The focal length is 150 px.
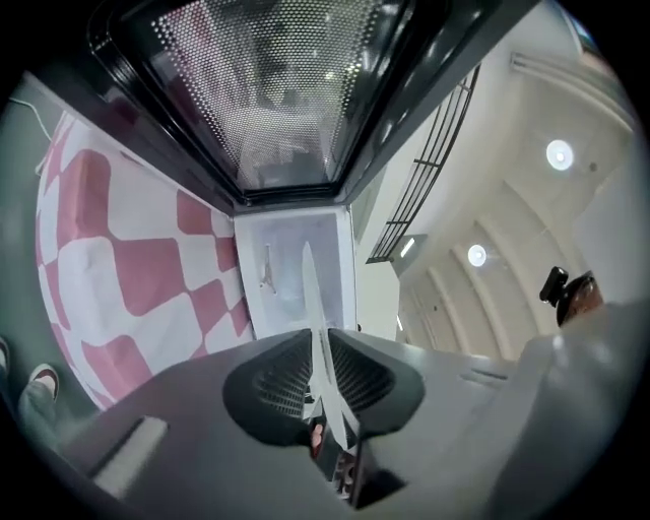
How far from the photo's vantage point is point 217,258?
0.235 metres

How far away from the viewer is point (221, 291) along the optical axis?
0.773 feet

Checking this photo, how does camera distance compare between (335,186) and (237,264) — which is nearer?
(335,186)

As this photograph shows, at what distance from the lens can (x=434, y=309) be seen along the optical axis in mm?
4286

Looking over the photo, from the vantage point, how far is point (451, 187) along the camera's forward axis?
241.8 centimetres

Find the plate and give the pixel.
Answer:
(312,306)

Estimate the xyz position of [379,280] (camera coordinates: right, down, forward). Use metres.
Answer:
(1.439, 0.558, 3.741)

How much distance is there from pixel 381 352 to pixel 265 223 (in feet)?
0.983

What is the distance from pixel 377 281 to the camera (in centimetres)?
372.6

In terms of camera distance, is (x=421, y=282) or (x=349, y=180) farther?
(x=421, y=282)

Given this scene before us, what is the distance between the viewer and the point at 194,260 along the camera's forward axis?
0.568ft

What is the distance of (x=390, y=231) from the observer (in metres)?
3.444

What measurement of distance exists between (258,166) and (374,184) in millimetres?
2732

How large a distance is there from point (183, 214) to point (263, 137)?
140 millimetres

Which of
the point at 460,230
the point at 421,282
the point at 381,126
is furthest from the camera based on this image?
the point at 421,282

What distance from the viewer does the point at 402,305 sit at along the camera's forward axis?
211.48 inches

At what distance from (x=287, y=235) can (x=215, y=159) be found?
202 mm

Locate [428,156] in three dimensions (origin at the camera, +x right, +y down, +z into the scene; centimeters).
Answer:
(176.9, -171.4, 199.6)
